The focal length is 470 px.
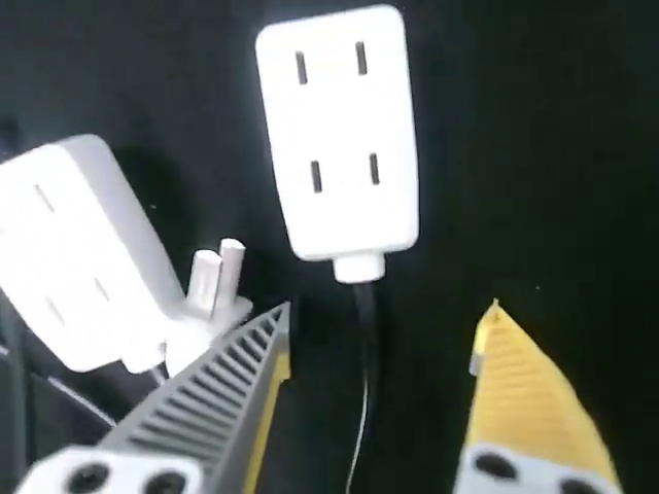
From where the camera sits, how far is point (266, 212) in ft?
0.396

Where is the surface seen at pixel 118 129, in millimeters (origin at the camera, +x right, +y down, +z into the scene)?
(-50, -28, 117)

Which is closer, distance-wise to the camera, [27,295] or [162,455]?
[162,455]

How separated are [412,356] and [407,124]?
0.208ft

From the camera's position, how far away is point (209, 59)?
11.2 cm

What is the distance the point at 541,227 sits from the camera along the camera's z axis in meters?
0.117

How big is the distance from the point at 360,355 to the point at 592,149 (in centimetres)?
7.7

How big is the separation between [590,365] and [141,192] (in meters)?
0.126

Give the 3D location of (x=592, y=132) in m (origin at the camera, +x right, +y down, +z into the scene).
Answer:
(0.064, -0.026, 0.110)

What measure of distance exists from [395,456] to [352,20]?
4.55 inches

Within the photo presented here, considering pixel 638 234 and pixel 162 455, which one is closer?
pixel 162 455

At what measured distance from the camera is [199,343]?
112 millimetres

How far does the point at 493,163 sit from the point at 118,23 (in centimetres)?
9.5

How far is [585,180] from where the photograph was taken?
0.113m

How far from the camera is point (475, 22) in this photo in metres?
0.106

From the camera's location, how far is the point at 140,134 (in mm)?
117

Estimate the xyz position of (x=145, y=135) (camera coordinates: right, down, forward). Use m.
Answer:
(-0.043, -0.026, 0.117)

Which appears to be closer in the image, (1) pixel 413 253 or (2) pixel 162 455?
(2) pixel 162 455

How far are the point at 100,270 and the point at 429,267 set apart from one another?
80 millimetres

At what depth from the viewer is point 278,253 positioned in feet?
0.403

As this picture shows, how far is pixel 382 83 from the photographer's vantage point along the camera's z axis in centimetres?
9.7
